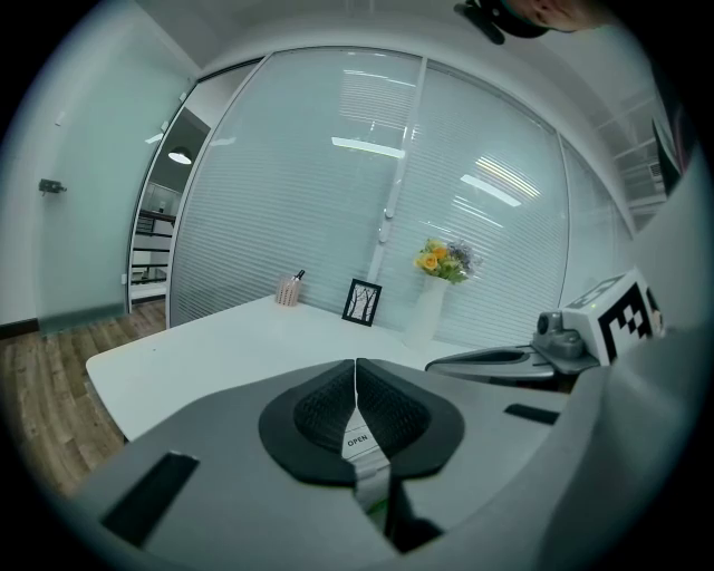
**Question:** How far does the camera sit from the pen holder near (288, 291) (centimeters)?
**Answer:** 56.0 centimetres.

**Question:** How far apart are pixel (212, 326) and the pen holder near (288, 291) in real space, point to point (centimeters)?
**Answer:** 28.9 centimetres.

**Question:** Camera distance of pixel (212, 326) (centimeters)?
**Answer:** 28.7 centimetres.

